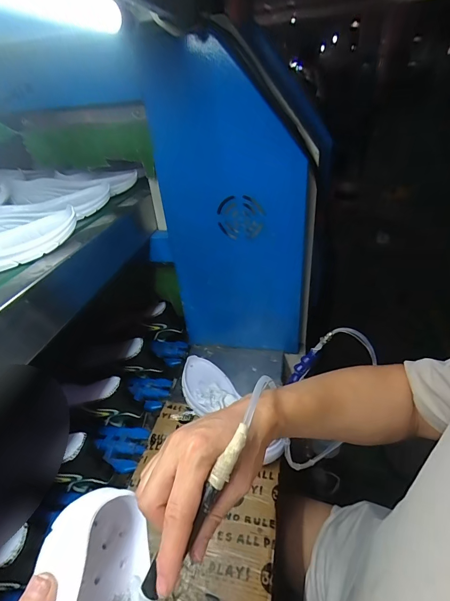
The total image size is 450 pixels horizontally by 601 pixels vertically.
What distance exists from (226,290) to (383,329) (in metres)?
0.59

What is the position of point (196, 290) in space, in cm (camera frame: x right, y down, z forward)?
(-6.8, -2.5, 77.9)

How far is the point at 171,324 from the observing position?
3.059 feet

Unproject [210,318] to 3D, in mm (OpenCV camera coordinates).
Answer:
(-36, 45, 824)

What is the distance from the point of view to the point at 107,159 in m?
0.71

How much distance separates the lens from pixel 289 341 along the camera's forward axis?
0.85 m

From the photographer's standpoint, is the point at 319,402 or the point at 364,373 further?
the point at 364,373

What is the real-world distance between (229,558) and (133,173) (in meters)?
0.75

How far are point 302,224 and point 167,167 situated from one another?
299mm

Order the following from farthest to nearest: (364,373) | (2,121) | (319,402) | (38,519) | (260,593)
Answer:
(2,121), (38,519), (260,593), (364,373), (319,402)

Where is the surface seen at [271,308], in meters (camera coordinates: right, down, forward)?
(0.114, 0.019, 0.805)

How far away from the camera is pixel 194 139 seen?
0.64 meters

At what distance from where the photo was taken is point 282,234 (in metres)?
0.69

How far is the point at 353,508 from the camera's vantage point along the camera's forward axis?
1.961ft

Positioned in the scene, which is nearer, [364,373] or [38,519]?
[364,373]

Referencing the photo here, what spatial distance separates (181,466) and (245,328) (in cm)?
60.0

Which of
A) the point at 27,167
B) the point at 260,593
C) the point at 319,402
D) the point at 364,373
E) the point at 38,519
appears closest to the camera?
the point at 319,402

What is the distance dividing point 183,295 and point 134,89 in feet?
1.40

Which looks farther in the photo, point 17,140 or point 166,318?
point 166,318

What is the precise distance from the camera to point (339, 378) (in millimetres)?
370

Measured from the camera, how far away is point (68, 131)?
68.7cm

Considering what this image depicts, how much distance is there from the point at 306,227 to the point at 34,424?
2.302ft

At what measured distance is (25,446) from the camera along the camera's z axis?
62.1 centimetres
